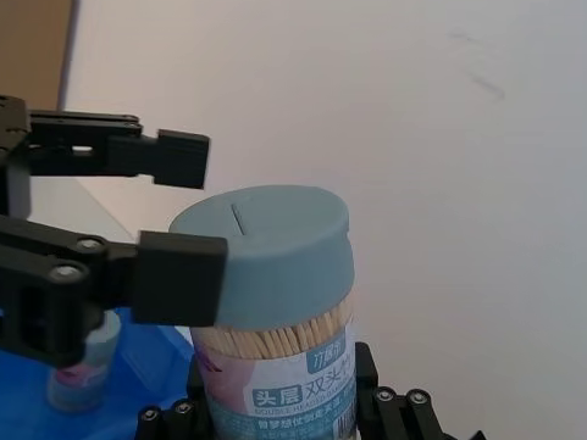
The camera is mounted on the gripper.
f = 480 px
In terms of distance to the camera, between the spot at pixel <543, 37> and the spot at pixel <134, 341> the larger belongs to the spot at pixel <134, 341>.
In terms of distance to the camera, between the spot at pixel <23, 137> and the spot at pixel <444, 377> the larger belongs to the spot at pixel <444, 377>.
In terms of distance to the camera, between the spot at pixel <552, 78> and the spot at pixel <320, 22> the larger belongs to the spot at pixel <320, 22>.
